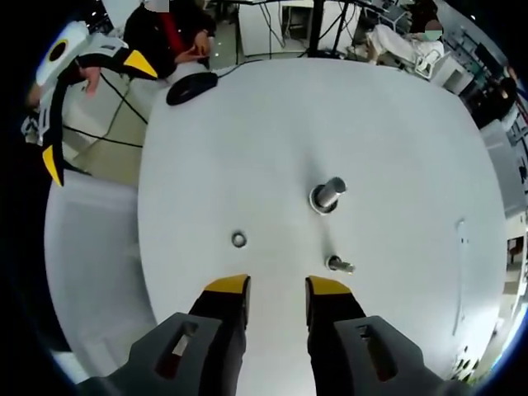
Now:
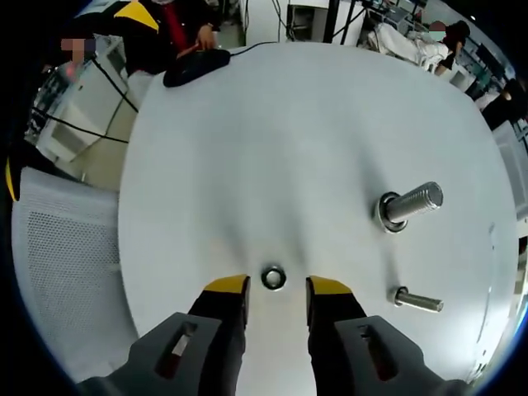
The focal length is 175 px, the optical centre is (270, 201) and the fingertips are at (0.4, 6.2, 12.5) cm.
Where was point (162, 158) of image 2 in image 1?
[169, 165]
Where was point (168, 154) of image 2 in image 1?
[173, 162]
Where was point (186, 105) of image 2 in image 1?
[185, 122]
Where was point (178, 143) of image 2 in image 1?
[180, 153]
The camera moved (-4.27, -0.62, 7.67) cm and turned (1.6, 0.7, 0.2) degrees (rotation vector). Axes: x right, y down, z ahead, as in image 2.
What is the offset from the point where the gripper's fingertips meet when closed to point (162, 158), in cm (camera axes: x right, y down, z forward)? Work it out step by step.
In image 1: (169, 165)
Lens distortion: too large to triangulate
Depth by eye ≈ 15.9 cm
Right of the camera ≈ -11.7 cm
Down from the camera ≈ -4.6 cm
From the fingertips = (right, down, depth) − fingertips = (-11.7, -4.6, 15.9) − (0.4, 6.2, 12.5) = (-12.1, -10.8, 3.4) cm
Between the fingers? no
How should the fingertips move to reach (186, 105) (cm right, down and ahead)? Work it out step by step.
In image 1: (185, 122)
Lens distortion: too large to triangulate
Depth by eye ≈ 18.0 cm
Right of the camera ≈ -10.6 cm
Down from the camera ≈ -12.3 cm
From the fingertips = (right, down, depth) − fingertips = (-10.6, -12.3, 18.0) − (0.4, 6.2, 12.5) = (-11.0, -18.5, 5.5) cm
Between the fingers? no
